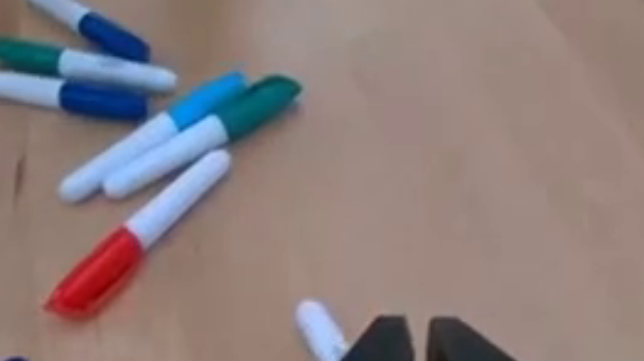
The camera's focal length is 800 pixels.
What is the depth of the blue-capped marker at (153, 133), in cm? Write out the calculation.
True span: about 8.9 cm
Edge pixels: (60, 198), (240, 74)
Span in pixels = sqrt((240 - 60)^2 + (198 - 74)^2) = 219 px
Depth = focal length * true span / span in pixels = 800 * 8.9 / 219 = 32.5 cm
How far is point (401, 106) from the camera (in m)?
0.335
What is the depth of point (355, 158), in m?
0.316
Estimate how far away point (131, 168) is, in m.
0.303
